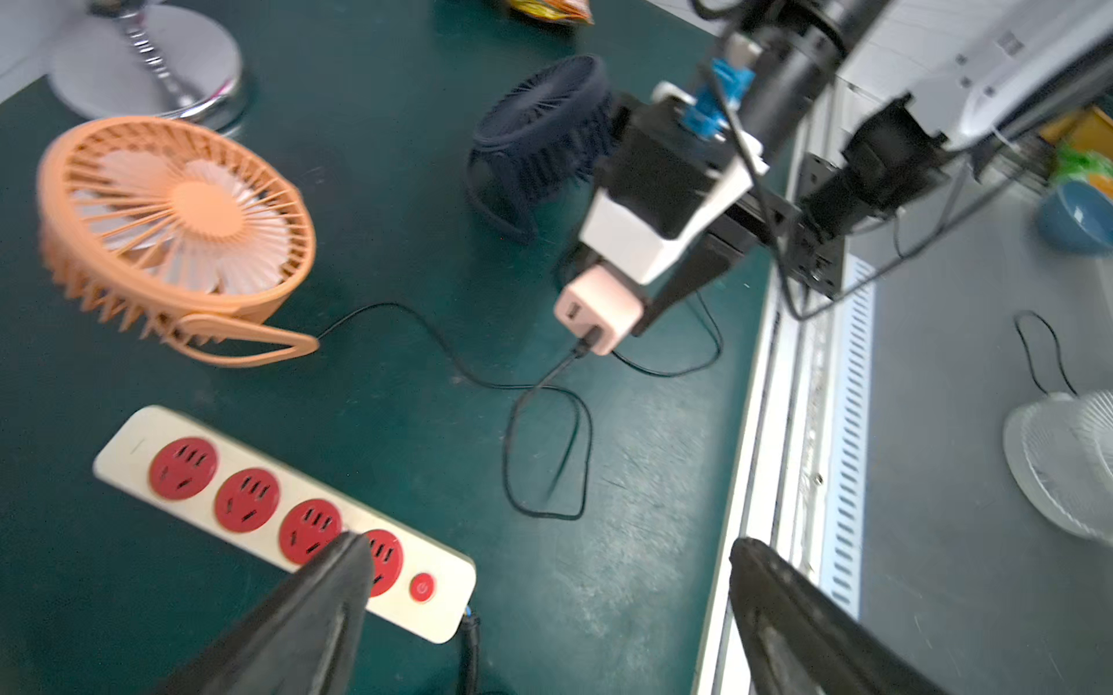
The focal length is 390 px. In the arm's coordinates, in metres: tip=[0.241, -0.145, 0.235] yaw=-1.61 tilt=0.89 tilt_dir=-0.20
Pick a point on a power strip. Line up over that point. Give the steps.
Power strip: pixel (206, 479)
Going straight down, the gripper lands at: (493, 528)
Offset right in the picture ≈ -0.182 m
Offset up in the picture ≈ 0.028 m
Picture right, in the arm's axes = (cos(yaw), sin(yaw)) = (cos(-1.61), sin(-1.61)) = (-0.039, -0.999)
Picture up, in the arm's axes = (-sin(yaw), cos(yaw)) = (0.999, -0.039)
Move = offset right × picture right + offset up × picture up = -0.182 × (-0.039, -0.999) + 0.028 × (0.999, -0.039) = (0.035, 0.181) m
Target = tip + move = (0.241, -0.145) + (0.035, 0.181) = (0.276, 0.036) m
Distance to move = √(0.035² + 0.181²) = 0.184 m
Lined up already (within 0.02 m)? 0.184 ≥ 0.02, so no
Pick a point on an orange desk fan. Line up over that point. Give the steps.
Orange desk fan: pixel (175, 233)
Going straight down, the gripper lands at: (493, 528)
Offset right in the picture ≈ -0.197 m
Offset up in the picture ≈ 0.147 m
Picture right, in the arm's axes = (cos(yaw), sin(yaw)) = (cos(-1.61), sin(-1.61)) = (-0.039, -0.999)
Picture up, in the arm's axes = (-sin(yaw), cos(yaw)) = (0.999, -0.039)
Move = offset right × picture right + offset up × picture up = -0.197 × (-0.039, -0.999) + 0.147 × (0.999, -0.039) = (0.155, 0.191) m
Target = tip + move = (0.241, -0.145) + (0.155, 0.191) = (0.396, 0.046) m
Distance to move = √(0.155² + 0.191²) = 0.246 m
Lined up already (within 0.02 m)? 0.246 ≥ 0.02, so no
